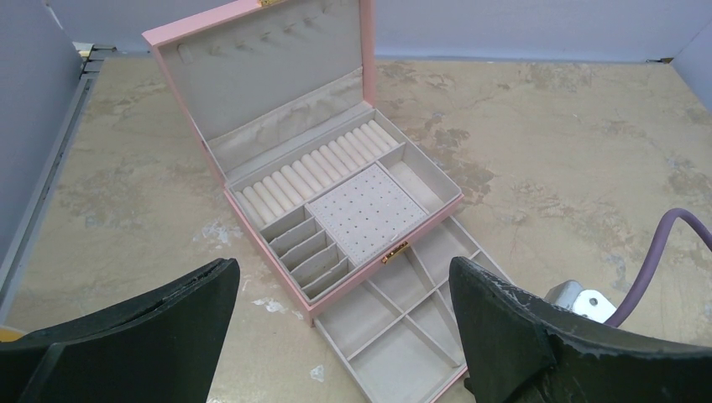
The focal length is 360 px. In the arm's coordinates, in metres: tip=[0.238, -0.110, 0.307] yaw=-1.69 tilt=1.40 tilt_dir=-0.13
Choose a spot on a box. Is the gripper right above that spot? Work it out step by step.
Box: at (344, 201)
Going straight down, the gripper lands at: (329, 371)
Offset right in the picture ≈ 0.008 m
Offset up in the picture ≈ 0.172 m
Picture right, in the arm's axes = (cos(yaw), sin(yaw)) = (cos(-1.69), sin(-1.69)) = (-0.119, -0.993)
Picture up, in the arm's axes = (-sin(yaw), cos(yaw)) = (0.993, -0.119)
Move = offset right · picture right + offset up · picture up = 0.008 · (-0.119, -0.993) + 0.172 · (0.993, -0.119) = (0.170, -0.028) m
Goal = tip + move = (0.238, -0.110) + (0.170, -0.028) = (0.408, -0.138) m
Length of the move = √(0.170² + (-0.028)²) = 0.172 m
Lined up (within 0.02 m)? 0.172 ≥ 0.02, so no
